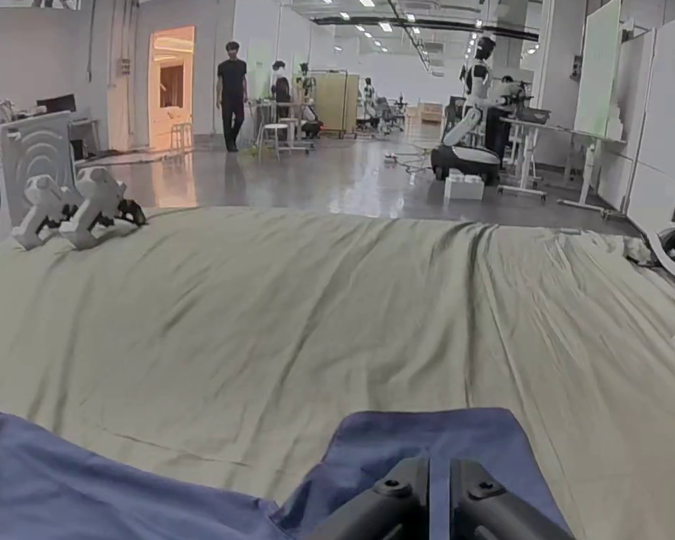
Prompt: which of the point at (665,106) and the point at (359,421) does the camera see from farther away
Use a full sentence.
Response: Given the point at (665,106) and the point at (359,421), the farther one from the lens is the point at (665,106).

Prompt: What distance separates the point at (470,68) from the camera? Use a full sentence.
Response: The point at (470,68) appears at a camera distance of 3.63 metres.

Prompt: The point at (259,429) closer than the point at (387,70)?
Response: Yes.

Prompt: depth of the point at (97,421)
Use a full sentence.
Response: From the viewpoint of this photo, the point at (97,421) is 0.36 metres away.

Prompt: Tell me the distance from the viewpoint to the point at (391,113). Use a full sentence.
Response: The range from the camera to the point at (391,113) is 6.49 metres.

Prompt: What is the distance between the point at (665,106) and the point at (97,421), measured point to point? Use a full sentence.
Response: In the real scene, the point at (665,106) and the point at (97,421) are separated by 3.42 metres, point to point.

